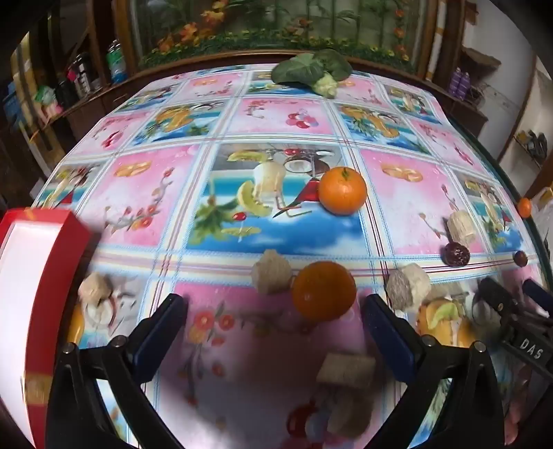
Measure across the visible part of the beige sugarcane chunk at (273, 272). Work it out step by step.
Physical size ≈ 2.4 cm
Endpoints: (258, 292), (285, 259)
Size in the image = √((285 − 258)² + (292 − 259)²) = 43 px
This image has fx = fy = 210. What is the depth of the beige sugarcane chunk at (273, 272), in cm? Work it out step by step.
Distance from the camera = focal length × physical size ÷ size in the image = 210 × 2.4 ÷ 43 = 11.7 cm
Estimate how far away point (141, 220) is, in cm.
14.6
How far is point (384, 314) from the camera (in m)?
0.09
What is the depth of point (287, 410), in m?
0.08
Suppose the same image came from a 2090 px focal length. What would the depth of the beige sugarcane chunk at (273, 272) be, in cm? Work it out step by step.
Distance from the camera = focal length × physical size ÷ size in the image = 2090 × 2.4 ÷ 43 = 116.7 cm
